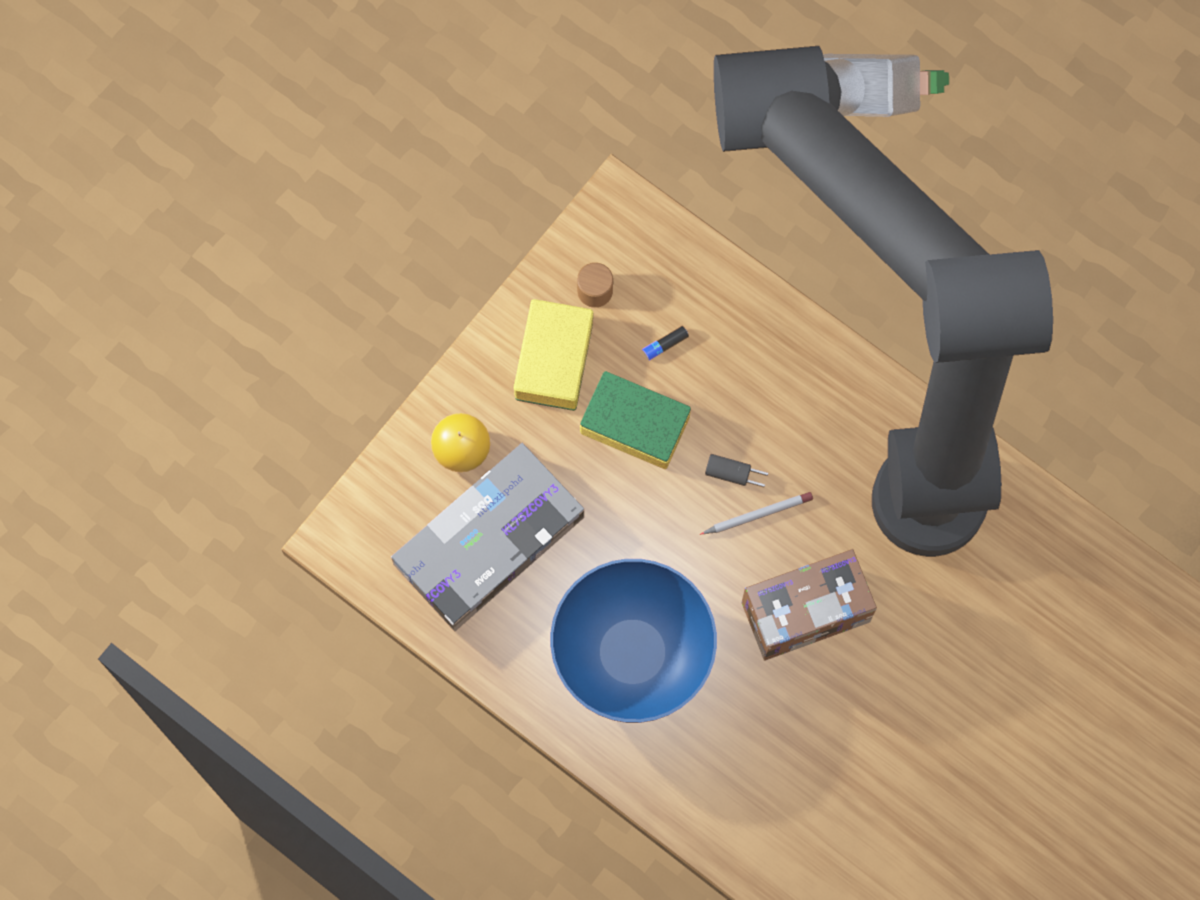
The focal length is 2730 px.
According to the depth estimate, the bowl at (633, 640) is 2.78 metres from the camera.
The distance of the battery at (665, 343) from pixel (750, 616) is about 0.31 metres.
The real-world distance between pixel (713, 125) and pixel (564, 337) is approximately 1.07 metres.
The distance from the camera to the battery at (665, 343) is 2.86 metres.
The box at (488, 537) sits 2.78 metres from the camera.
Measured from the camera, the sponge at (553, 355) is 2.83 metres away.
